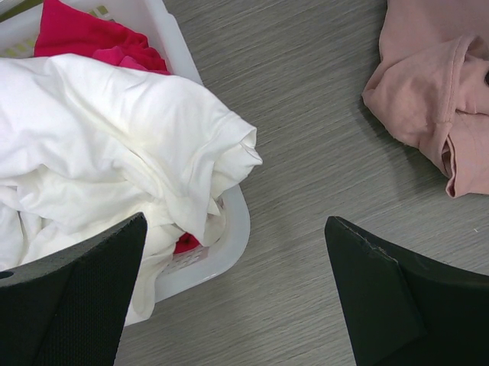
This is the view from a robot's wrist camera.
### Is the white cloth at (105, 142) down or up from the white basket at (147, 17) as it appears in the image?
down

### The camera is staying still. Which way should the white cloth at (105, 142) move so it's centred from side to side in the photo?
right

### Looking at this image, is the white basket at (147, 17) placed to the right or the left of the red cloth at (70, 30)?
right

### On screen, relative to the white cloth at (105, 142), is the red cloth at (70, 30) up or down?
up

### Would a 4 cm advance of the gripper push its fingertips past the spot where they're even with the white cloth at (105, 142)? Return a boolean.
false

